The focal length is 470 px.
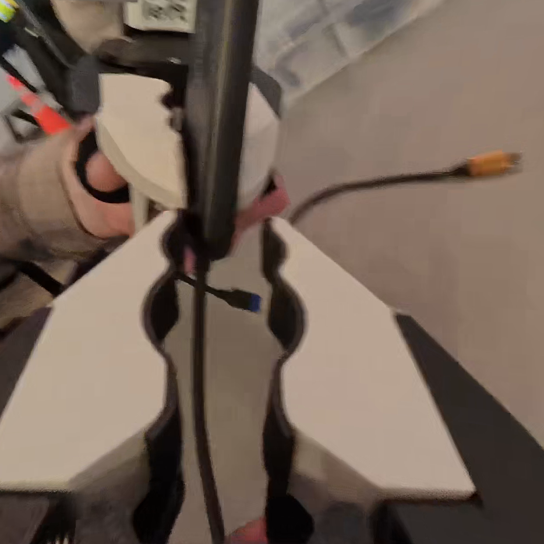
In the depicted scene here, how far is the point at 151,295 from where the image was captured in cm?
9.6

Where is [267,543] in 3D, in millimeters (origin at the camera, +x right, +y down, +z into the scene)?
(-5, 129, 226)

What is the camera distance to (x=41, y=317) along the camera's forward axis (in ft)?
0.287

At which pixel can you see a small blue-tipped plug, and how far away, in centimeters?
(246,301), 32.9 centimeters

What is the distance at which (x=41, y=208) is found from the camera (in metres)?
0.362

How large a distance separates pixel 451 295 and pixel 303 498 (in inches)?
8.33

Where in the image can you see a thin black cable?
(201, 401)

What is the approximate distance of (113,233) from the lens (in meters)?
0.340

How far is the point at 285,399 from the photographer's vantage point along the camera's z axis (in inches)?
3.01

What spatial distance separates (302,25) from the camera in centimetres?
45.5

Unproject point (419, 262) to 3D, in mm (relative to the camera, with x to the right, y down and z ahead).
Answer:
(84, -6, 292)

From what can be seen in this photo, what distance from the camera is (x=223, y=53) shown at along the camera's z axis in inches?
4.33

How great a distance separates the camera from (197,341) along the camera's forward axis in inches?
7.27

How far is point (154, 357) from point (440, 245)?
244mm

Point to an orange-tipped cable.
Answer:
(491,163)
